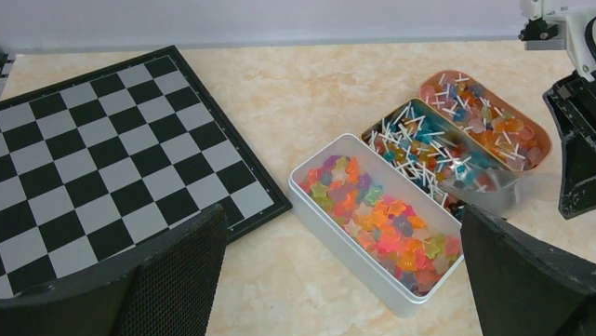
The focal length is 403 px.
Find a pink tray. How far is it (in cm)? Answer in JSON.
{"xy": [538, 139], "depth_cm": 53.9}
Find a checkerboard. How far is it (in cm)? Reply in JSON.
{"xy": [82, 163], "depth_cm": 45.2}
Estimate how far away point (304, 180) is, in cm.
46.5
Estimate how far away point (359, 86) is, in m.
0.605
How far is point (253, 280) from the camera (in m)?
0.420
